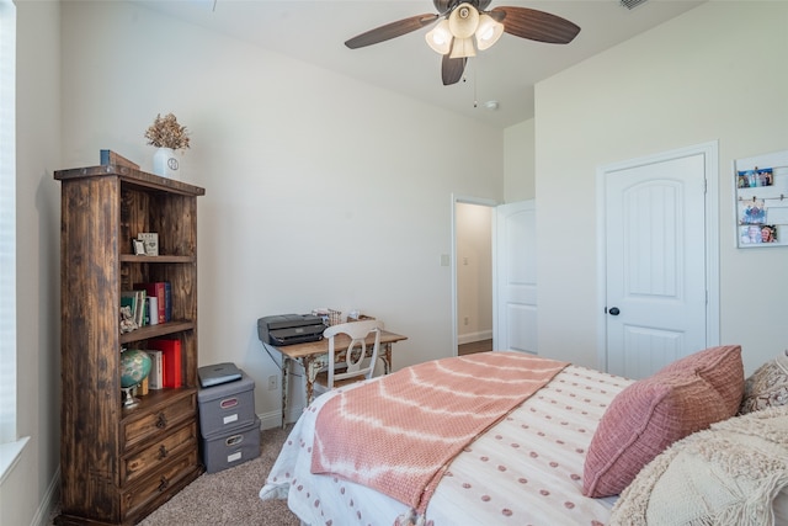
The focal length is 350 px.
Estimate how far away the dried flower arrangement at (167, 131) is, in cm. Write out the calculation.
Edge pixels: (144, 134), (188, 133)
Physical size ≈ 26.5 cm
Apparent size = √((188 - 144)² + (134 - 133)²) = 44 px
Distance = focal length · physical size / apparent size = 350 · 26.5 / 44 = 210.8 cm
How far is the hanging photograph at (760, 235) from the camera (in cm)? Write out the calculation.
Edge pixels: (738, 235), (777, 234)
Physical size ≈ 23.1 cm
Apparent size = √((777 - 738)² + (235 - 234)²) = 39 px
Distance = focal length · physical size / apparent size = 350 · 23.1 / 39 = 207.3 cm
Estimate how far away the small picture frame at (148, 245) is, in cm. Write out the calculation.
Edge pixels: (148, 232), (148, 255)
Physical size ≈ 14.0 cm
Apparent size = 255 - 232 = 23 px
Distance = focal length · physical size / apparent size = 350 · 14.0 / 23 = 213.0 cm
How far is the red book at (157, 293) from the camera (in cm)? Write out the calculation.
Edge pixels: (159, 281), (159, 323)
Physical size ≈ 25.0 cm
Apparent size = 323 - 281 = 42 px
Distance = focal length · physical size / apparent size = 350 · 25.0 / 42 = 208.3 cm
